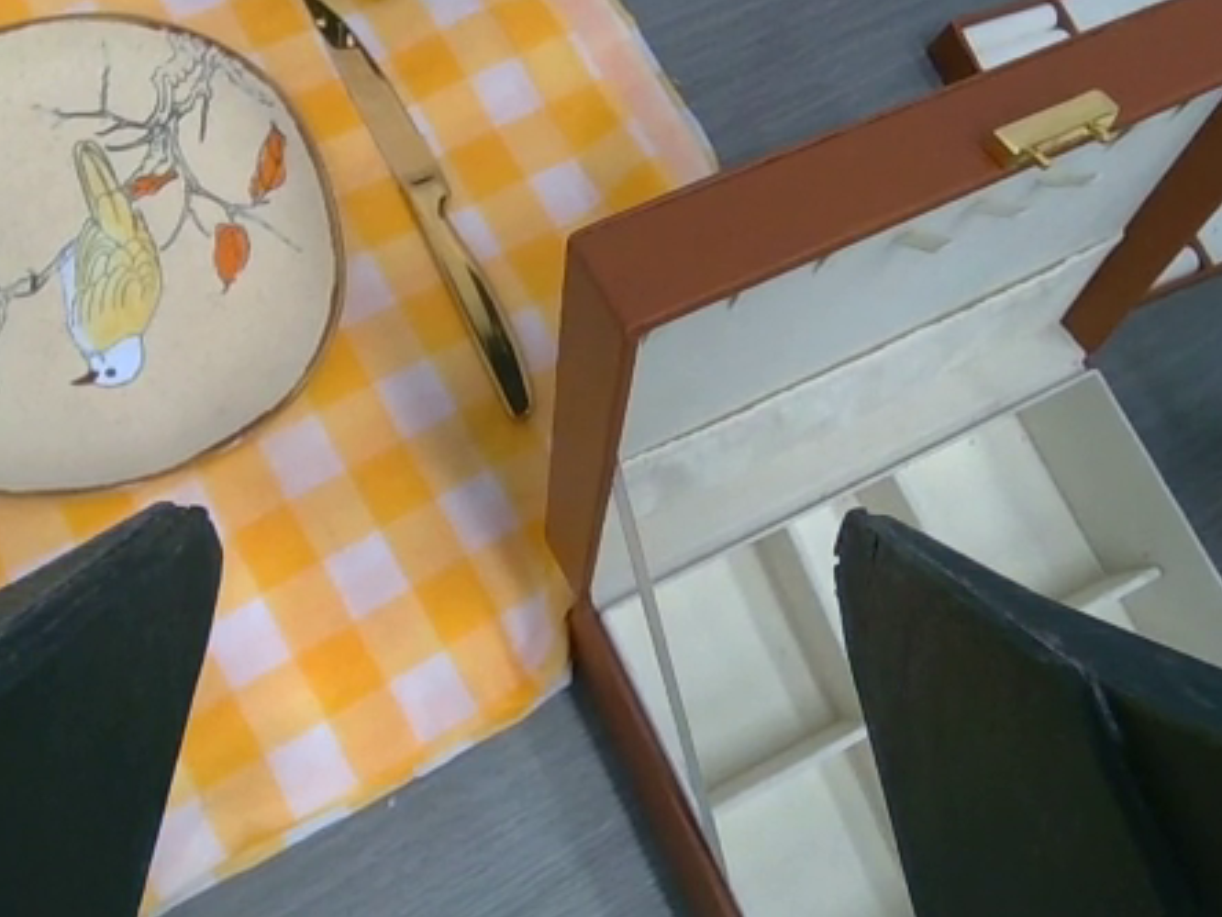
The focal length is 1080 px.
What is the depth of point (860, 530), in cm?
14.1
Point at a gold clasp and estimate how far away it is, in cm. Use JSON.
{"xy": [1049, 133], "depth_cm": 24.4}
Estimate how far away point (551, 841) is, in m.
0.40
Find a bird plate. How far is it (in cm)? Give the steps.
Location: (70, 257)
Edges: (11, 29), (124, 481)
Apparent size = √((124 - 11)² + (481 - 29)²) = 466 px
Real size ≈ 18.9 cm
Depth = focal length · real size / apparent size = 1080 · 18.9 / 466 = 43.8 cm
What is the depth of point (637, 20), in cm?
50.5
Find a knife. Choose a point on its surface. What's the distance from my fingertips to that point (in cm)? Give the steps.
Where the fingertips would meet: at (523, 526), depth ≈ 14.9 cm
Knife: at (375, 100), depth ≈ 46.8 cm
Forward = object depth - fingertip depth = 46.8 - 14.9 = 31.9 cm
Right of the fingertips ≈ -7.1 cm
Down from the fingertips ≈ -14.5 cm
Straight-line distance = √(forward² + right² + down²) = √(31.9² + (-7.1)² + (-14.5)²) = 35.8 cm
